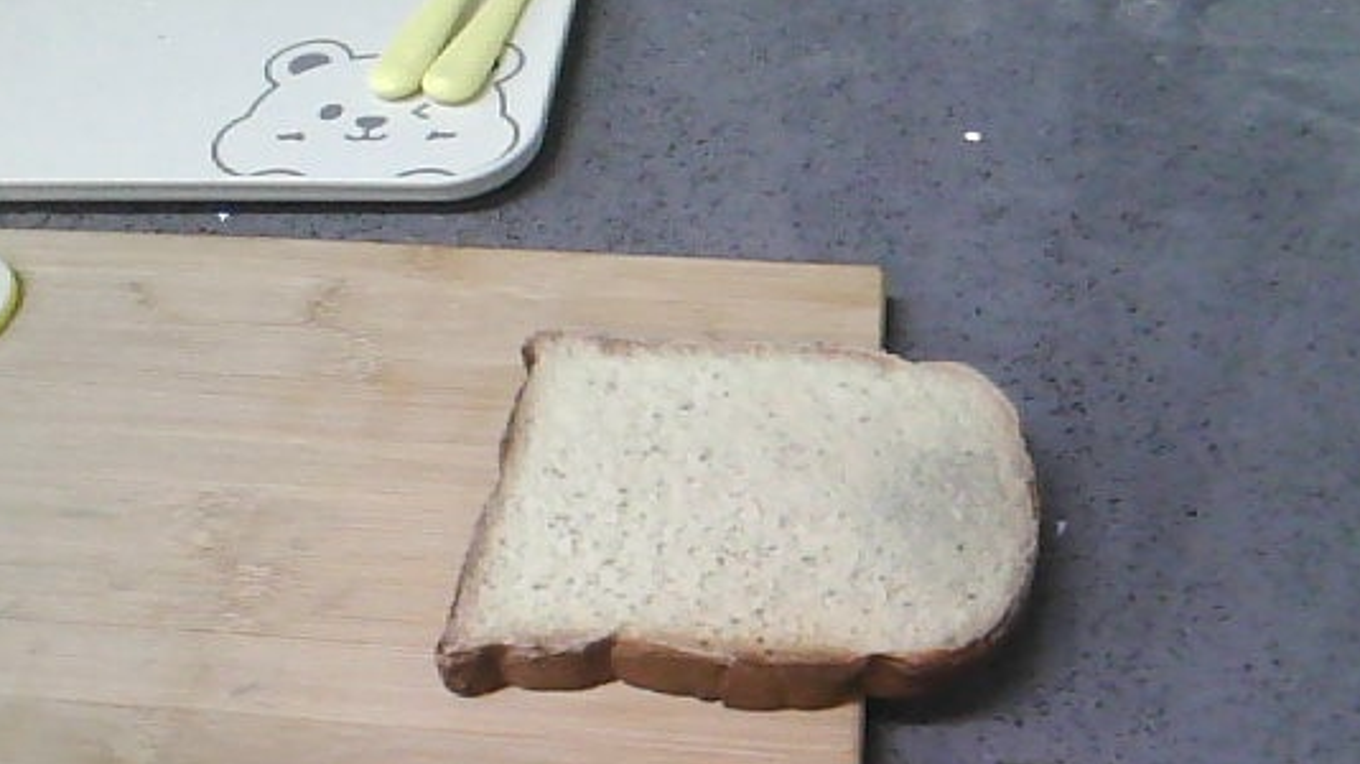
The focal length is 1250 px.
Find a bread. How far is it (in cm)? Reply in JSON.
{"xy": [747, 523], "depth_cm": 31.0}
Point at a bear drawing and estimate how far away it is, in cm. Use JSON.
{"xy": [365, 108], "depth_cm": 48.3}
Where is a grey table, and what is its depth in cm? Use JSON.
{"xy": [1218, 337], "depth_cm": 38.7}
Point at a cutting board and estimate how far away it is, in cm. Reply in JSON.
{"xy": [278, 617], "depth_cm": 32.0}
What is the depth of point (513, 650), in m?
0.292
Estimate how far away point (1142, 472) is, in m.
0.354
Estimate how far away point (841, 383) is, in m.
0.338
